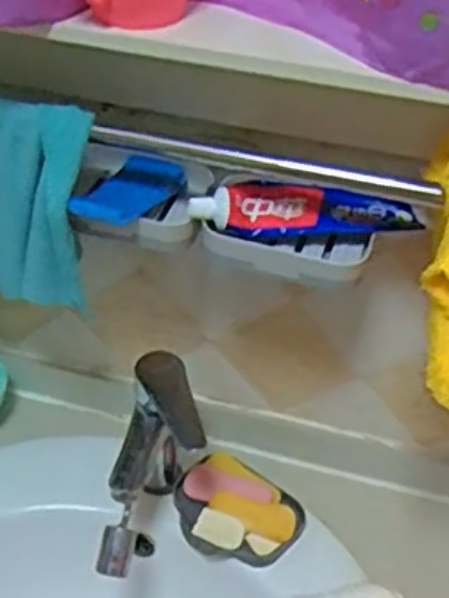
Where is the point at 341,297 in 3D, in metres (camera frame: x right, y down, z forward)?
(0.105, -0.001, 0.746)

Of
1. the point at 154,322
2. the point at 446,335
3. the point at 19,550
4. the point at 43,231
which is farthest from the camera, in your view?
the point at 154,322

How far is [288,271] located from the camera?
0.613 meters

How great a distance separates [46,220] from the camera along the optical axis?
24.21 inches

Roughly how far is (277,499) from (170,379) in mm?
166

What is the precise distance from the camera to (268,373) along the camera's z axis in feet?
2.729

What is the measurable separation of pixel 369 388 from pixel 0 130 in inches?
16.37

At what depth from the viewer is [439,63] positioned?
49.0 cm

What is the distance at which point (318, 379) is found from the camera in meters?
0.817

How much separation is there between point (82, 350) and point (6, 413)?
11.3 cm

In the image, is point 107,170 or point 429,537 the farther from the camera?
point 429,537

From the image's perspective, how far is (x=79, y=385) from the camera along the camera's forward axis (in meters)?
0.894

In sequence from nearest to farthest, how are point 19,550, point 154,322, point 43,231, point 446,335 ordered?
point 446,335, point 43,231, point 19,550, point 154,322

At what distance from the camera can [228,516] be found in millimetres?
762

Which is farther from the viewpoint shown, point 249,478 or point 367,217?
point 249,478

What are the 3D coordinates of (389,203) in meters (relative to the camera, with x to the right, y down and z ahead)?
(0.126, -0.073, 0.637)

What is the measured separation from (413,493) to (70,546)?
1.141 ft

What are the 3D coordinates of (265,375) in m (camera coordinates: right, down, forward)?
(0.041, 0.077, 0.835)

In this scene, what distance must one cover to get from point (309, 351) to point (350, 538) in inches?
7.09

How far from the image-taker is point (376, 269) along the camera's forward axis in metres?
0.718

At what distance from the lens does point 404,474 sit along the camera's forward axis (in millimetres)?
843

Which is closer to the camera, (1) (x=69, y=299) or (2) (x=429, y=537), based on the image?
(1) (x=69, y=299)

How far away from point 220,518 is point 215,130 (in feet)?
1.151
